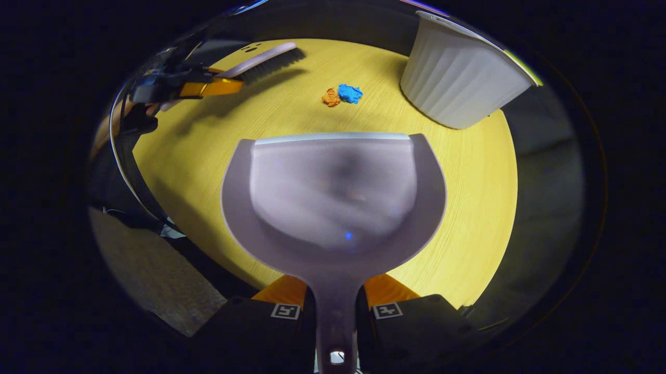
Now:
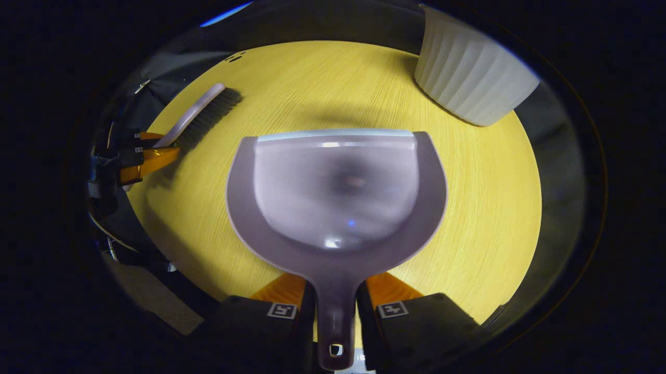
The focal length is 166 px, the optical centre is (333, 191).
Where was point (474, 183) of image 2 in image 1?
[455, 184]
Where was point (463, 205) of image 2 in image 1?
hidden
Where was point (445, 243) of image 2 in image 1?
hidden
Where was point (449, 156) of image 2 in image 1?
hidden
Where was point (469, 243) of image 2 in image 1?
[438, 248]
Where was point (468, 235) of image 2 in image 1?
[438, 239]
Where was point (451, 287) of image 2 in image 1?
hidden
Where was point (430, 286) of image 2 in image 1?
hidden
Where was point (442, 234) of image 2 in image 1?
hidden
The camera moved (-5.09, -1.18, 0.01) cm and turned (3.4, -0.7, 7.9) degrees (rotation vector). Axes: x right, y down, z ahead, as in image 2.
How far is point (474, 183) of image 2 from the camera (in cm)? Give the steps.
Same point in image 1: (455, 184)
Lens distortion: too large to triangulate
Depth ≈ 21.9 cm
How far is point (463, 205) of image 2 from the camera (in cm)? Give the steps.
Same point in image 1: hidden, so can't triangulate
Depth ≈ 21.0 cm
